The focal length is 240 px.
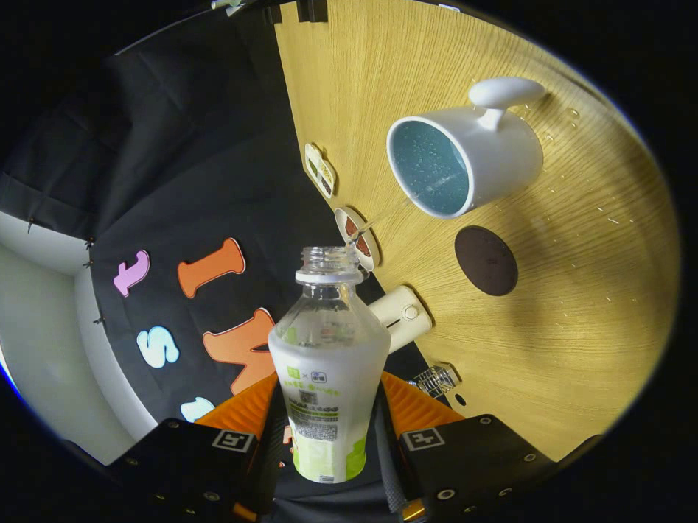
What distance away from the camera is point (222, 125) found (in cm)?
82.2

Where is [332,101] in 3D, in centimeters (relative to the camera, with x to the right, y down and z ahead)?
(-2.2, -31.7, 32.7)

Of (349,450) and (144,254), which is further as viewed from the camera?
(144,254)

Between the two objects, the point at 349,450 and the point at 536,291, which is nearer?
the point at 349,450

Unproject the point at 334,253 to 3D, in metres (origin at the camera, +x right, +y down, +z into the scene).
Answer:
(-0.006, -0.004, 0.108)

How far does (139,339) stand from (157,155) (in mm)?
988

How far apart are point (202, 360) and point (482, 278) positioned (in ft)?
2.97

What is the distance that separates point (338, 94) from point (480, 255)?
1.112 feet

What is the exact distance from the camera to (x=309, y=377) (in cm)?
9.1

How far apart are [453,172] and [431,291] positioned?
11.64 inches

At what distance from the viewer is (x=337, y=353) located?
9.0cm

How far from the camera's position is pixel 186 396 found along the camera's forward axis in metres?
0.65

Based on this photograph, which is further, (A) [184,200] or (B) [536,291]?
(A) [184,200]

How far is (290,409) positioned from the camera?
10.4 cm

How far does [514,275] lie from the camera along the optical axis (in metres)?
0.20

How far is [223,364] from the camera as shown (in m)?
0.69

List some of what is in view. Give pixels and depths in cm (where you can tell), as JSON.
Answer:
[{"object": "light wooden table", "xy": [574, 344]}, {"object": "white cup", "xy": [463, 156], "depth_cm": 8.5}, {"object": "square black-and-white marker tag", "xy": [233, 440], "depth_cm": 5.6}, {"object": "dark coaster", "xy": [486, 261], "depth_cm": 23.6}, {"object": "uncapped plastic juice bottle", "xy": [329, 373], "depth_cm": 9.0}]

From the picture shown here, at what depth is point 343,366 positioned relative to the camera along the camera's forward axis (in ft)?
0.30
